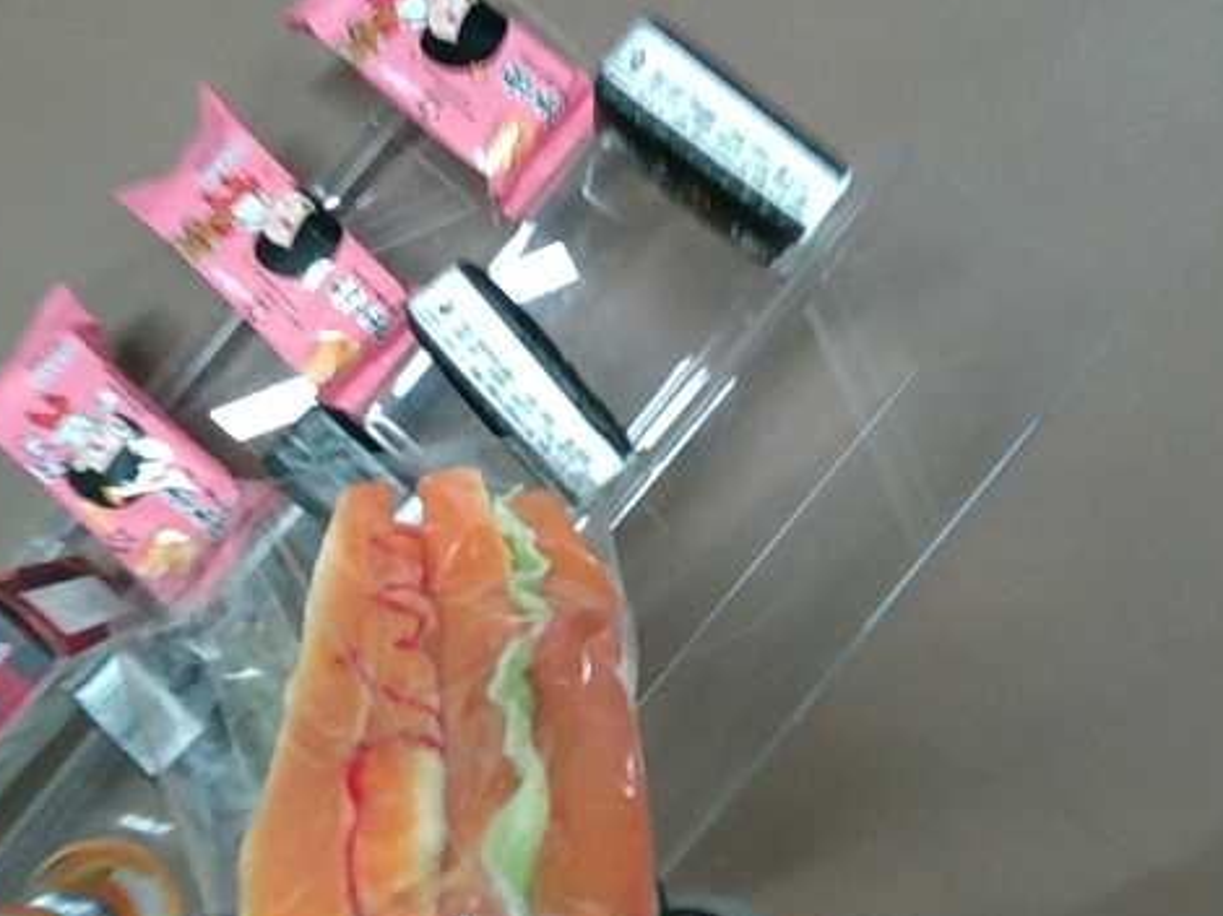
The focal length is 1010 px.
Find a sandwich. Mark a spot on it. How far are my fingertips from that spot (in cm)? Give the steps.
Where the fingertips would meet: pixel (492, 843), depth ≈ 15.5 cm
Sandwich: pixel (441, 745), depth ≈ 12.2 cm
Forward = object depth - fingertip depth = 12.2 - 15.5 = -3.3 cm
Right of the fingertips ≈ -0.4 cm
Down from the fingertips ≈ -2.3 cm
Straight-line distance = √(forward² + right² + down²) = √((-3.3)² + (-0.4)² + (-2.3)²) = 4.0 cm
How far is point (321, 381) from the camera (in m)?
0.36
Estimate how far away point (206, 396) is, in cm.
41.9
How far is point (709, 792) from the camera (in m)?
0.42
